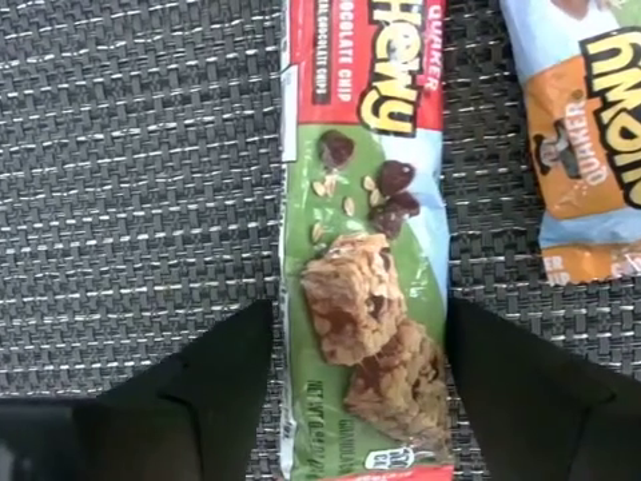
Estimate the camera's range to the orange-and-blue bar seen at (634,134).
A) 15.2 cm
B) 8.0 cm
B) 8.0 cm
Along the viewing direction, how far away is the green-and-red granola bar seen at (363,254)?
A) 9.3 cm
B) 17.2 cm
A) 9.3 cm
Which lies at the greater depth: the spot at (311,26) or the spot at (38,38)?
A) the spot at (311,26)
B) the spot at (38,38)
B) the spot at (38,38)
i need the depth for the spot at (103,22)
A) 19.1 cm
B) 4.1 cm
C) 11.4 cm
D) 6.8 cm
C) 11.4 cm
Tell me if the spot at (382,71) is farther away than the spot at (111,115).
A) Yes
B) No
B) No
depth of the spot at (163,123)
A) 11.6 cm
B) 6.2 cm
A) 11.6 cm
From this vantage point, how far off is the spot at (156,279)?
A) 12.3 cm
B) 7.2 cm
A) 12.3 cm
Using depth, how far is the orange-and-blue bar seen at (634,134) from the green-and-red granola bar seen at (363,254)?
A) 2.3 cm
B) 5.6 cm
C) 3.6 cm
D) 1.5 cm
B) 5.6 cm
